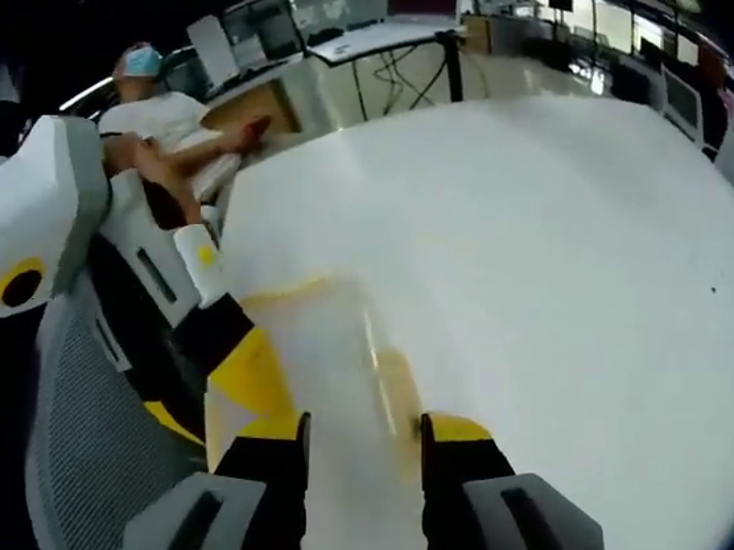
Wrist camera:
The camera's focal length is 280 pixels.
Estimate depth: the person at column 170, row 115. Report lengths in inches.
24.3 inches
For this image, determine the depth of the spot at column 306, row 391. Report lengths in inches.
7.9 inches
Give the depth of the container at column 337, row 405 relative to the camera. Report lengths in inches.
7.4 inches
What's the depth to the spot at column 190, row 173, in inches?
24.5 inches
Tell me which of the spot at column 510, row 410 and the spot at column 302, row 227 is more distant from the lens.
the spot at column 302, row 227
Checking: how far is the spot at column 190, row 231 from my camera right now, in inches?
3.5 inches
